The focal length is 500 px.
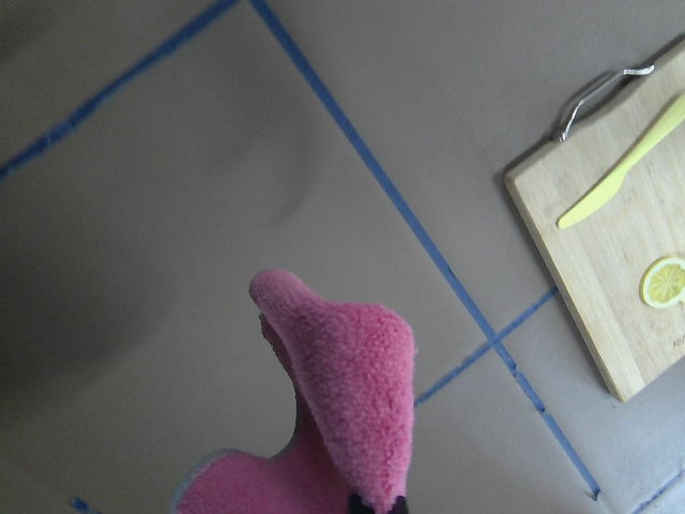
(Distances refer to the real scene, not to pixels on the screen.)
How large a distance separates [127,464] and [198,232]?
0.730 feet

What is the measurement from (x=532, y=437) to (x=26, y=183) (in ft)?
1.836

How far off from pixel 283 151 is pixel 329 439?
0.296m

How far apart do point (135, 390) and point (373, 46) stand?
1.136 feet

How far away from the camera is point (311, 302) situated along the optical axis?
163 millimetres

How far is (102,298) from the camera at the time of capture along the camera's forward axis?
0.395 metres

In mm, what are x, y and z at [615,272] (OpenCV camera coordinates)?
(280, 13, 510)

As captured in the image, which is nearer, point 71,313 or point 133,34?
point 133,34

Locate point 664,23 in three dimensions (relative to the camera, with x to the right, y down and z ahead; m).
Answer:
(0.298, -0.220, 0.458)

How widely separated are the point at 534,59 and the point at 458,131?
9.1cm

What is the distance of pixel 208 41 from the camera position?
0.361 meters

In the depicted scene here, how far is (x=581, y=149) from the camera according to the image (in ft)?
1.491

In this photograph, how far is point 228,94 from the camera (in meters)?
0.375

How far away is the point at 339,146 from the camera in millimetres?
410

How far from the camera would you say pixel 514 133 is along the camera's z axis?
1.476 feet

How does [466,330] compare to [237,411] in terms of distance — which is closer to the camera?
[237,411]

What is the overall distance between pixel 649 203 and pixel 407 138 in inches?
10.40

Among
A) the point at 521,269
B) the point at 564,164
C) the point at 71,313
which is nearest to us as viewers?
the point at 71,313

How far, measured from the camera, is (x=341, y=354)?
144mm

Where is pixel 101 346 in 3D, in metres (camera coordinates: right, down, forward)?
(-0.197, 0.071, 0.406)

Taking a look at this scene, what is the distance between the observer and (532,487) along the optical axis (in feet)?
1.969

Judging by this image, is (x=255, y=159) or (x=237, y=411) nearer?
(x=255, y=159)

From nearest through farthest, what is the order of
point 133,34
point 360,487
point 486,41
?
point 360,487
point 133,34
point 486,41
